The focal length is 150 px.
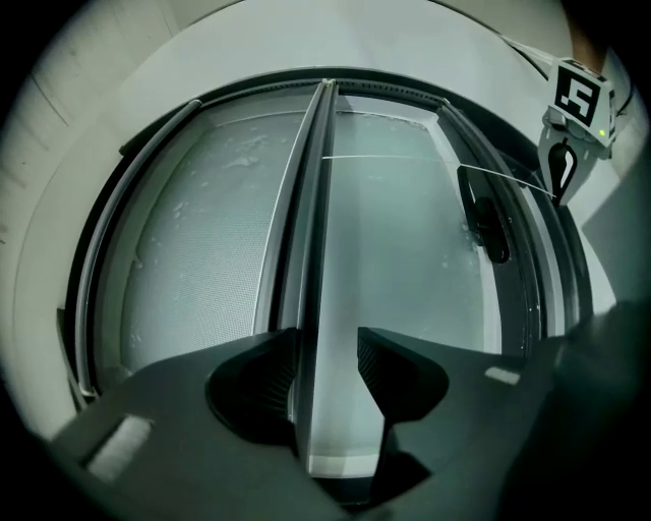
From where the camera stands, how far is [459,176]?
243mm

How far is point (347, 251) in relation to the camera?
0.767 ft

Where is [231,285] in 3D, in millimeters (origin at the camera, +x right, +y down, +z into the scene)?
(-156, 47, 227)

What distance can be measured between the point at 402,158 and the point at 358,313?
34.3cm

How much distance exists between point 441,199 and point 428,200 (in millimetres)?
33

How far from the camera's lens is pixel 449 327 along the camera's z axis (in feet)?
0.617

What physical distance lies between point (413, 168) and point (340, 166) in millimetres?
162

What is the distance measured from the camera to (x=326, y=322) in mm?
204

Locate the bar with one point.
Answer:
[317,203]

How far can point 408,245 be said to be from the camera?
0.232m

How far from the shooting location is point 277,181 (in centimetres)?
28.7

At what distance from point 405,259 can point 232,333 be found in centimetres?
29.2

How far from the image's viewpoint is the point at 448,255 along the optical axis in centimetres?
22.2

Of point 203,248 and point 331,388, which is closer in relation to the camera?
point 331,388

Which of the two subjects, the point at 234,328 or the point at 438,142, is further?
the point at 438,142

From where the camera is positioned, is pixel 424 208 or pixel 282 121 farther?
pixel 282 121

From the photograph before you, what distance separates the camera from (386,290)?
21.3 cm

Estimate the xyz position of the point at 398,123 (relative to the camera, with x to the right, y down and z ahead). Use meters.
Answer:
(0.212, -0.397, 0.348)
